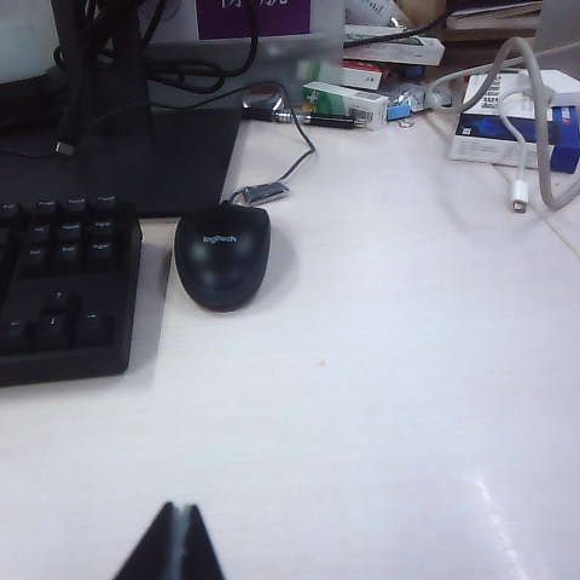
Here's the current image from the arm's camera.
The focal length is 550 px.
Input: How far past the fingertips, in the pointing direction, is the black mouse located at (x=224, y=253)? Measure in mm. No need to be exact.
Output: 231 mm
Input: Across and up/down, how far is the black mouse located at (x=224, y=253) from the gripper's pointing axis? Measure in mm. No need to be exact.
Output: right by 1 mm / down by 58 mm
